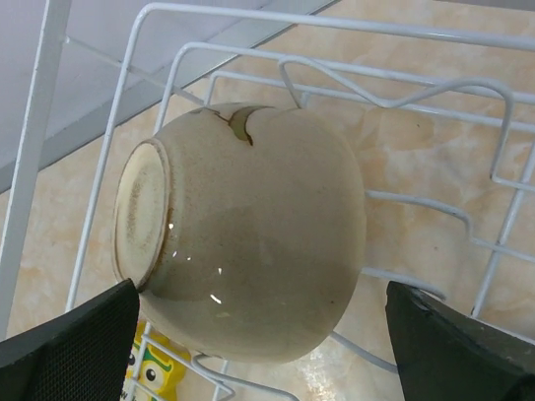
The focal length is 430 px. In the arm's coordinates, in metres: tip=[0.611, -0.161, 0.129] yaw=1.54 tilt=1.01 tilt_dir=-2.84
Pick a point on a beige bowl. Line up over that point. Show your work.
Beige bowl: pixel (250, 226)
Where the gripper would land: (262, 291)
Error right in the image ≈ 0.003 m
Error up in the image ≈ 0.021 m
Image right, in the arm's axes = (cos(yaw), sin(yaw)) = (cos(1.54), sin(1.54)) = (0.031, 1.000)
Image up, in the arm's axes = (-sin(yaw), cos(yaw)) = (-1.000, 0.031)
Move = error right × image right + error up × image up = 0.003 × (0.031, 1.000) + 0.021 × (-1.000, 0.031) = (-0.021, 0.004) m
New position = tip + move = (0.611, -0.161) + (-0.021, 0.004) = (0.590, -0.157) m
Length of the move = √((-0.021)² + 0.004²) = 0.021 m
Lined up already (within 0.02 m)? 0.021 ≥ 0.02, so no
